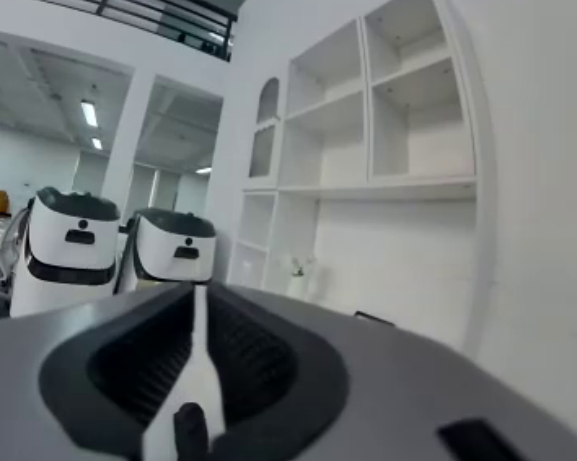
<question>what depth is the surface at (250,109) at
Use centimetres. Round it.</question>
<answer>179 centimetres</answer>
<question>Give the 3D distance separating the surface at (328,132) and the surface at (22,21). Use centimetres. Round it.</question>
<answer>286 centimetres</answer>
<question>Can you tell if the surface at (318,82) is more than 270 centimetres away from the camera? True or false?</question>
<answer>False</answer>
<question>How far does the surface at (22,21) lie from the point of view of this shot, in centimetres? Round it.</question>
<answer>79 centimetres</answer>
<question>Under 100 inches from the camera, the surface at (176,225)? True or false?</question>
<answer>True</answer>
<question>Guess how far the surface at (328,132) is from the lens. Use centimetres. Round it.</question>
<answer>113 centimetres</answer>
